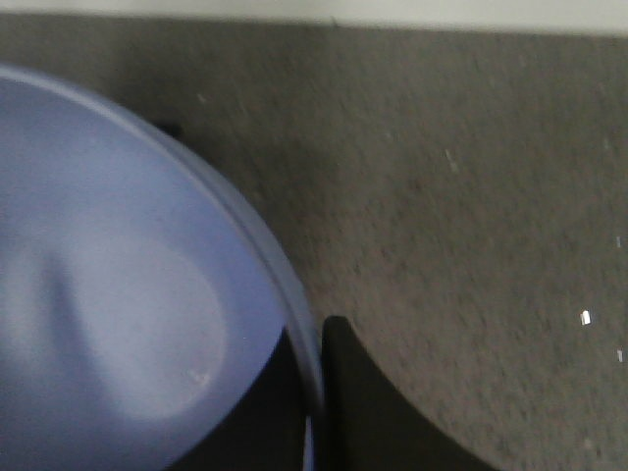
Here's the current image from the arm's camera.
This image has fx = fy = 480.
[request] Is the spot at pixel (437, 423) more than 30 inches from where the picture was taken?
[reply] no
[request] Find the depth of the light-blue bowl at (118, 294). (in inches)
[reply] 6.0
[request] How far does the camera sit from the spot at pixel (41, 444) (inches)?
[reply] 6.0
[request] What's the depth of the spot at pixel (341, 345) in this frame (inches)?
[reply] 3.8
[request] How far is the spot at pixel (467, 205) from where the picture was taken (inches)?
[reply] 12.8
